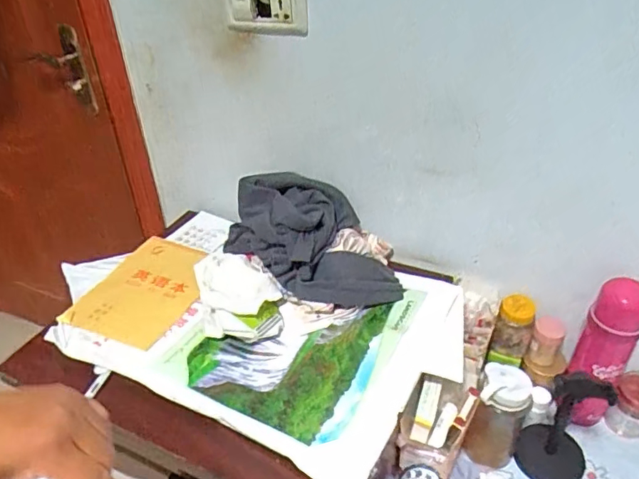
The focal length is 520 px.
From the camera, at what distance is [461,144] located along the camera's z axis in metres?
0.835

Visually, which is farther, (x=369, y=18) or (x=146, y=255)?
(x=146, y=255)

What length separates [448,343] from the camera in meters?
0.825

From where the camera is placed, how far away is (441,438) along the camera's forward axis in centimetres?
80.4

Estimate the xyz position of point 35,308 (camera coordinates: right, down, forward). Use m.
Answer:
(-1.070, 0.260, 1.929)

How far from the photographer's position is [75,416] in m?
0.335

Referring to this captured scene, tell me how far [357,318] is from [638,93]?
1.774 ft

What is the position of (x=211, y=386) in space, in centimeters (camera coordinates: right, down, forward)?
(-16.0, 21.9, 76.3)

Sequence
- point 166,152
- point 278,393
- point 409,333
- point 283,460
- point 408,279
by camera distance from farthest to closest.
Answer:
1. point 166,152
2. point 408,279
3. point 409,333
4. point 278,393
5. point 283,460

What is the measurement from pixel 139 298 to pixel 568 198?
0.751m

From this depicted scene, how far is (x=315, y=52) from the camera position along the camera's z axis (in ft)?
2.818

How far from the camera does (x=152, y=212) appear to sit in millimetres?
1495

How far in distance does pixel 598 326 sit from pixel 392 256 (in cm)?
36.5

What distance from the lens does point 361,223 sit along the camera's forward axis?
0.994m

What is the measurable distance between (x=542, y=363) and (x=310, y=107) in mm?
635

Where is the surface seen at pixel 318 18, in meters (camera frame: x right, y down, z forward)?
(-0.001, -0.332, 0.777)

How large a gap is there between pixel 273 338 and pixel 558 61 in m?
0.598

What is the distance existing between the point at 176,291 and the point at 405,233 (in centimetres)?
43.8

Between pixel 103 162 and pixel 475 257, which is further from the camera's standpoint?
pixel 103 162

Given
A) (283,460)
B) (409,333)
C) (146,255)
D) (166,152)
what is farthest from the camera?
(166,152)

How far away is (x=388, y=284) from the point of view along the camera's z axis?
34.50 inches

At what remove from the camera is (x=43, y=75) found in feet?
3.873

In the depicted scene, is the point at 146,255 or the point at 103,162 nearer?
the point at 146,255
